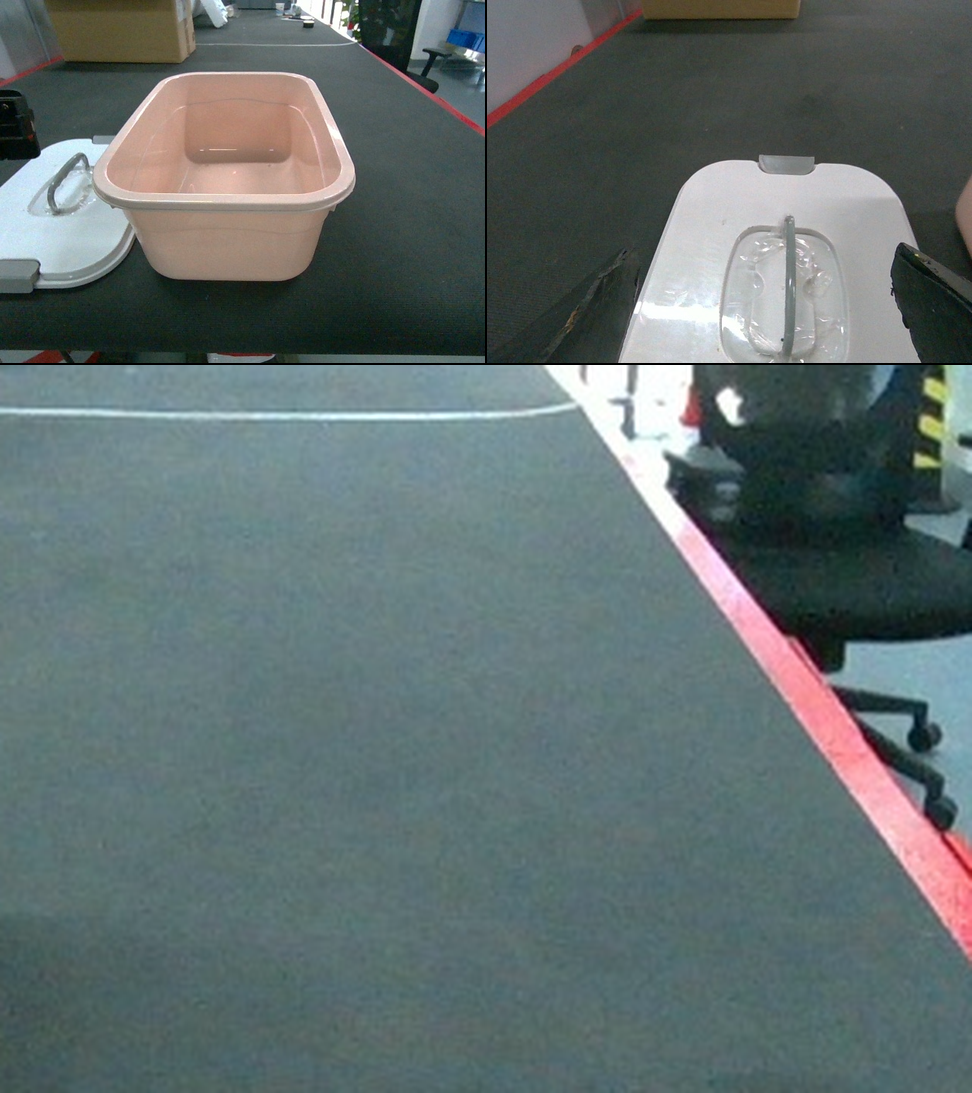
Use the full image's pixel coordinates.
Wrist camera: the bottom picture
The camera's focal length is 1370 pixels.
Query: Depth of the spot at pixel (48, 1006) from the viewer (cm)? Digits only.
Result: 48.1
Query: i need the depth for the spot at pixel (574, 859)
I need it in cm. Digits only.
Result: 61.6
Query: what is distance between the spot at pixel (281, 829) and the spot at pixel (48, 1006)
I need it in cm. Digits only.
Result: 16.9
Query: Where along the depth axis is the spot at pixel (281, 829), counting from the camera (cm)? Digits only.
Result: 62.6
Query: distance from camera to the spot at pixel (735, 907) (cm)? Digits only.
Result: 58.2
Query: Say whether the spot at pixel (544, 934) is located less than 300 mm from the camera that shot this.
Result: No
